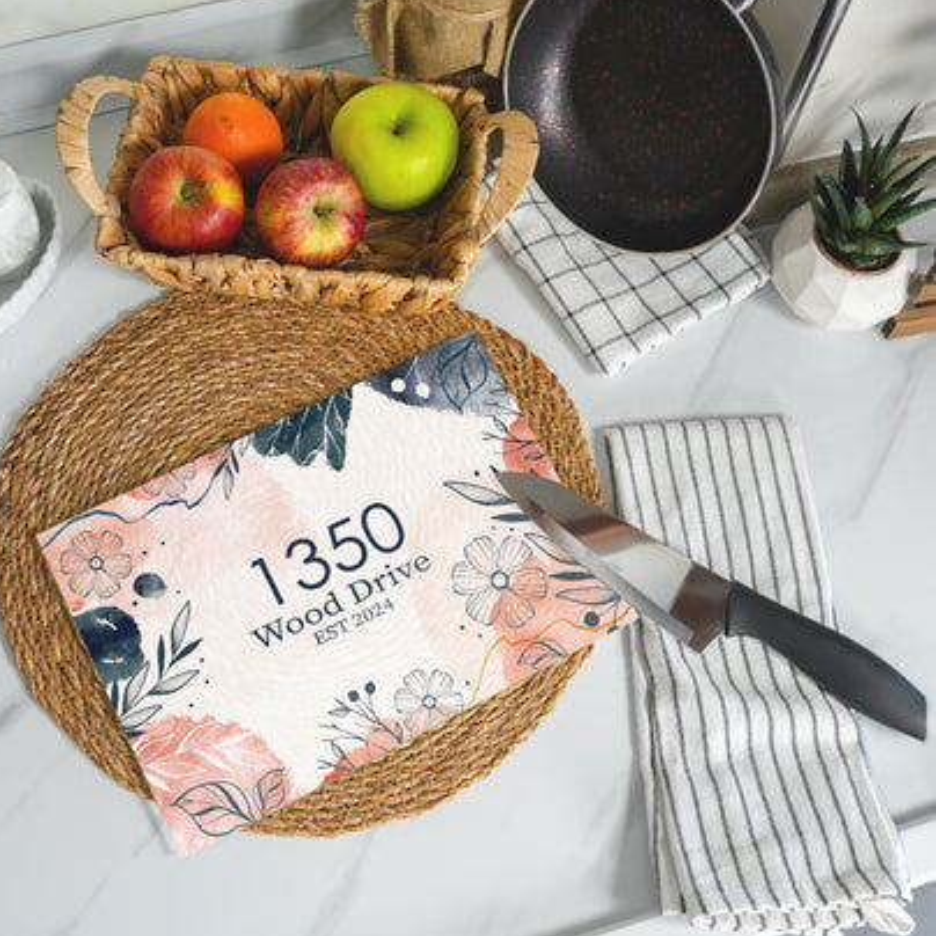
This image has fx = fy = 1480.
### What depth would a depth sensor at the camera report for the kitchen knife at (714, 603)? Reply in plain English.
The range from the camera to the kitchen knife at (714, 603) is 907 millimeters.

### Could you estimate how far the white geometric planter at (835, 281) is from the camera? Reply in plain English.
Looking through the camera, the white geometric planter at (835, 281) is about 995 millimeters away.

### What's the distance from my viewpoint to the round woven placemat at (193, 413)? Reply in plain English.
In camera coordinates, the round woven placemat at (193, 413) has a depth of 980 millimeters.

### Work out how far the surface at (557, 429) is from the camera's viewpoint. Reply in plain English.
The distance between the lens and the surface at (557, 429) is 990 millimeters.

